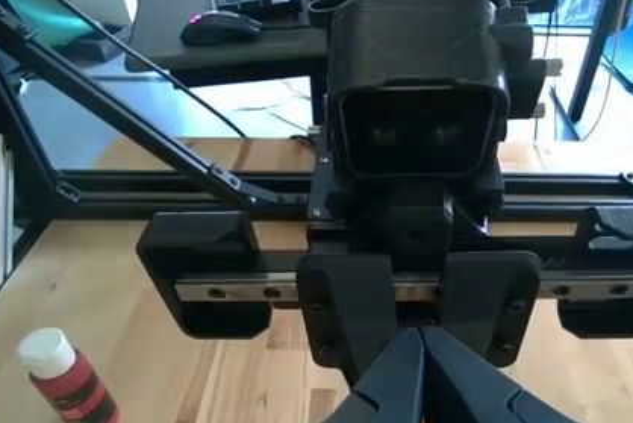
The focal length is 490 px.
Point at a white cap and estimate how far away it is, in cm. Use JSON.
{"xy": [46, 352], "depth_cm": 30.9}
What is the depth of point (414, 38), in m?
0.13
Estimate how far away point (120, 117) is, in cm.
47.4
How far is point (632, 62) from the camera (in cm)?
286.5
